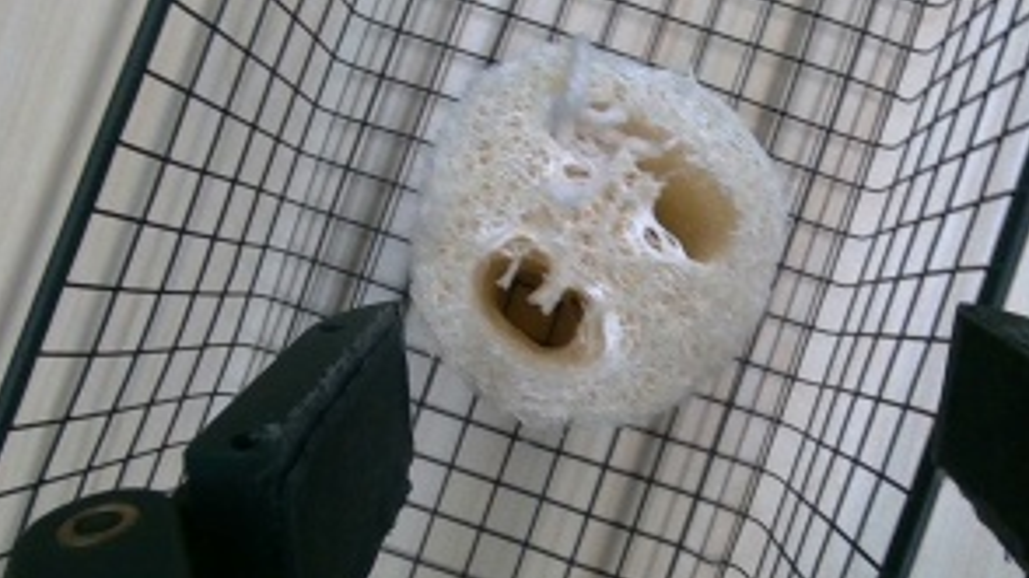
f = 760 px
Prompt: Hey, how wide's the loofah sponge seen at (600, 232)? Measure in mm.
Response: It measures about 58 millimeters.

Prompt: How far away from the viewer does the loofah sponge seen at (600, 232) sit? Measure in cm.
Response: It's 12.0 centimeters away.

